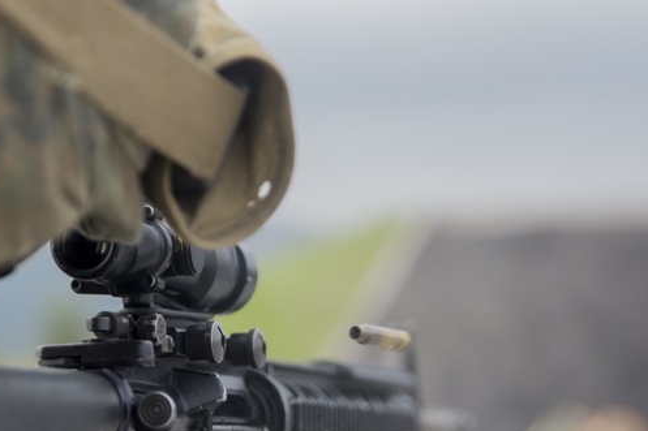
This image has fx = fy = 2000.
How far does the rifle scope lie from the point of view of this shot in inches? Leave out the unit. 33.3
